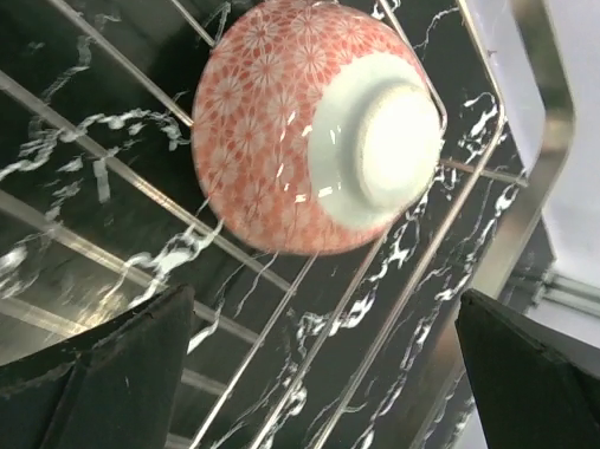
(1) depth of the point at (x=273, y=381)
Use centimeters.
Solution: about 28.1cm
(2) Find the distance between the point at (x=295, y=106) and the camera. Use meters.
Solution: about 0.163m
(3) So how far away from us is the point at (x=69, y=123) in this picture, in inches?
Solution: about 7.2in
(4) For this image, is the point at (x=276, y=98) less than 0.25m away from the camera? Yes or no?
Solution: yes
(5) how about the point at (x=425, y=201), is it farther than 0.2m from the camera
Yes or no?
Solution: yes
